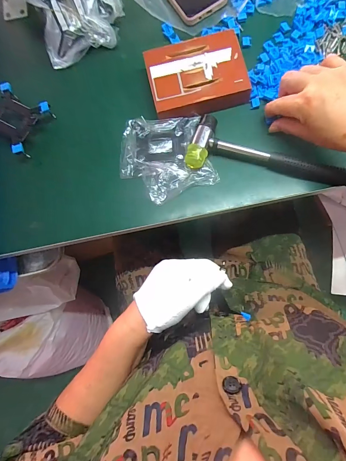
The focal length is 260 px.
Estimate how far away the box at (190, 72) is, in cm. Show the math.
Edges: (150, 87), (246, 65)
Physical span ≈ 14.5 cm
Apparent span = sqrt((246 - 150)^2 + (87 - 65)^2) = 98 px
Depth = focal length * physical span / apparent span = 260 * 14.5 / 98 = 38.5 cm
